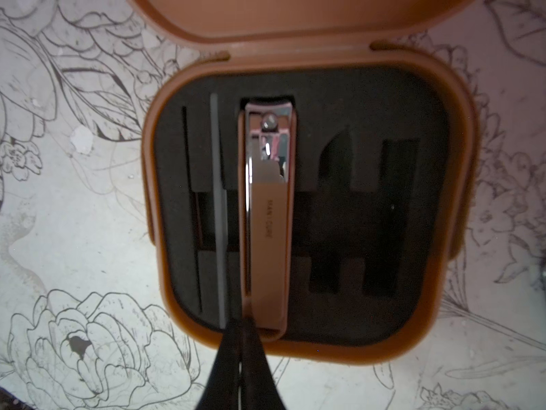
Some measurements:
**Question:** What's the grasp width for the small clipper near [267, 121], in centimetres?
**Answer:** Approximately 1.9 centimetres

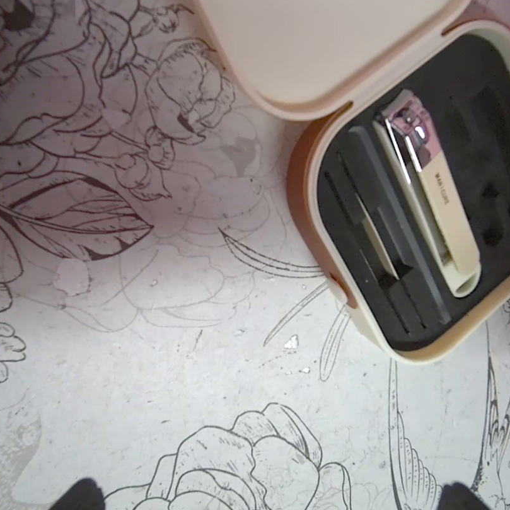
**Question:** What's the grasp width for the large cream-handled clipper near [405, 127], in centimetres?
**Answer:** Approximately 2.0 centimetres

